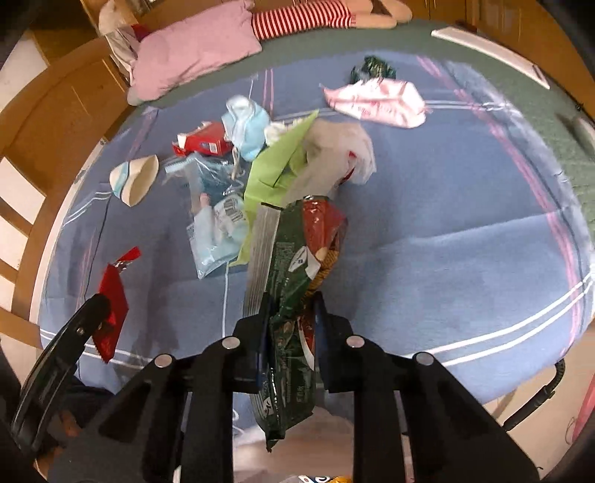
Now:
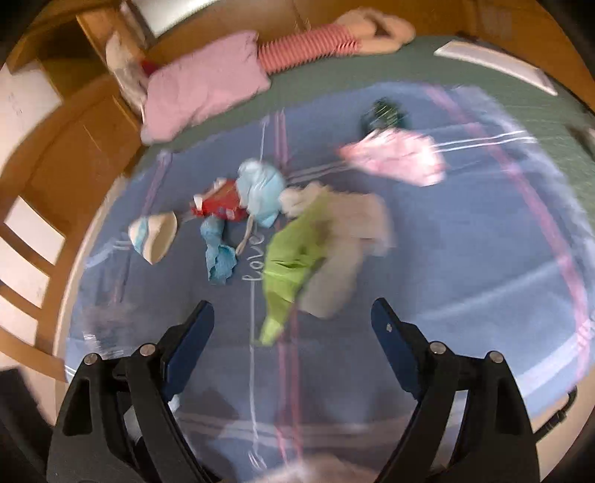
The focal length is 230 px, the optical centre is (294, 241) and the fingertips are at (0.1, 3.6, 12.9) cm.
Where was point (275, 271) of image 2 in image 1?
[256, 193]
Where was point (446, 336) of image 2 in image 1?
[432, 265]
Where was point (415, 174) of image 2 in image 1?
[400, 116]
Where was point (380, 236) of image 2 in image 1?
[365, 158]
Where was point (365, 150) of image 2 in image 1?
[351, 93]
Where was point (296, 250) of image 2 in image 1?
[279, 168]
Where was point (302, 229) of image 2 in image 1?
[288, 146]
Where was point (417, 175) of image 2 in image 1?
[402, 118]
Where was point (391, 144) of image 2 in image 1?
[377, 87]
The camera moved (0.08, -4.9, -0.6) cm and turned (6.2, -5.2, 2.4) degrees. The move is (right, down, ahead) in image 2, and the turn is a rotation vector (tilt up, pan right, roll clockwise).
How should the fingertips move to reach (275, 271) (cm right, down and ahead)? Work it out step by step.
In image 1: (256, 193)
Lens distortion: small
With the camera's turn undone = (256, 193) rotated by (-6.2, 5.2, -2.4) degrees = (276, 220)
Parallax in y = 220 - 271 = -51 px
Pixels from centre = 220 - 241 = -21 px
Depth = (focal length * move down - pixels from centre * move ahead) / parallax = (230 * (-4.9) - (-21) * (-0.6)) / (-51) = (-1127 - 12.6) / (-51) = -1139.6 / (-51) = 22.3 cm
Right of the camera = (x - centre x) * depth / focal length = (275 - 294) * 22.3 / 230 = -1.8 cm
Down from the camera = (y - centre y) * depth / focal length = (271 - 241) * 22.3 / 230 = 2.9 cm
From the fingertips = (right, down, depth) - fingertips = (-1.8, 2.9, 22.3) - (0.1, 3.6, 12.9) = (-1.9, -0.7, 9.4) cm
Between the fingers? no
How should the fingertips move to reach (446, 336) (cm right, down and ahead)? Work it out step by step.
In image 1: (432, 265)
Lens distortion: too large to triangulate
Depth ~ 15.0 cm
Right of the camera ~ 12.8 cm
Down from the camera ~ 8.1 cm
From the fingertips = (right, down, depth) - fingertips = (12.8, 8.1, 15.0) - (0.1, 3.6, 12.9) = (12.7, 4.5, 2.1) cm
Between the fingers? no
